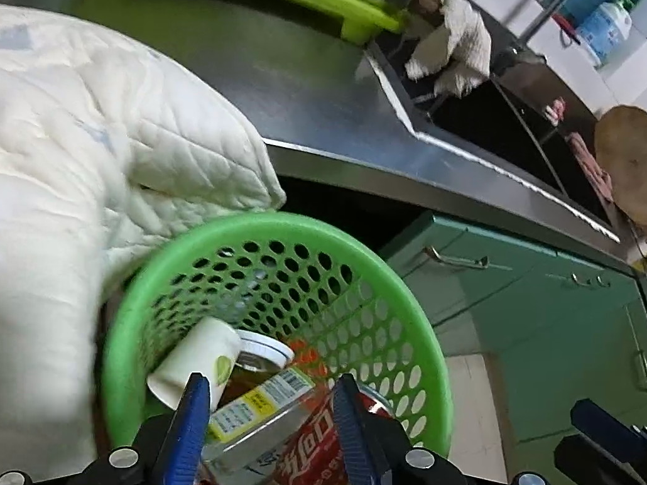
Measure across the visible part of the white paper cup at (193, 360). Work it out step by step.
Physical size ≈ 6.1 cm
Endpoints: (176, 345), (224, 389)
Size in pixels = √((224 − 176)² + (389 − 345)²) = 65 px
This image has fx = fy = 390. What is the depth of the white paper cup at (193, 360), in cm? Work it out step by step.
Distance from the camera = focal length × physical size ÷ size in pixels = 390 × 6.1 ÷ 65 = 36.6 cm
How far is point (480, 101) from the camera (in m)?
0.520
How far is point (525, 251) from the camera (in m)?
0.486
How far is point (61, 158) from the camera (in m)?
0.172
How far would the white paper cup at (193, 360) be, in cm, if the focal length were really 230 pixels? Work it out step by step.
Distance from the camera = focal length × physical size ÷ size in pixels = 230 × 6.1 ÷ 65 = 21.6 cm
